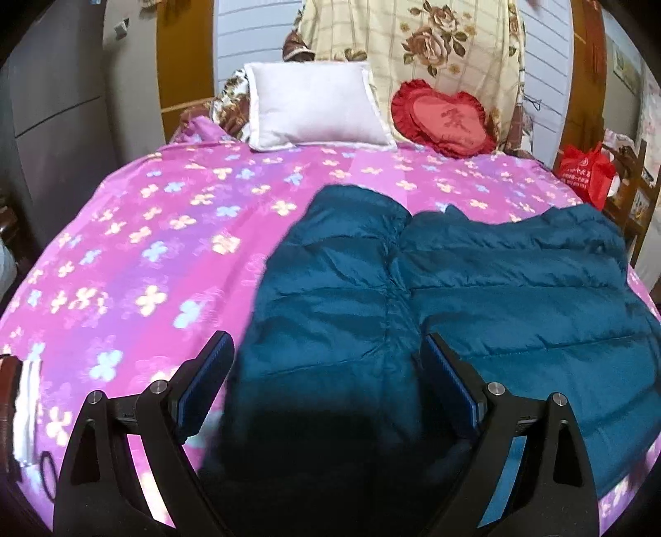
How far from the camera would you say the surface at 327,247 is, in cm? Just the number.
17.8
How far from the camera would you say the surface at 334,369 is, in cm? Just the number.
12.3
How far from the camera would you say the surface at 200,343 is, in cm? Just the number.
18.7
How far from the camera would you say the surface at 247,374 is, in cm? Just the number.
12.5
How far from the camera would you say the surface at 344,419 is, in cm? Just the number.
10.3
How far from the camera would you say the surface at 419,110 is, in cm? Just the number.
77.1
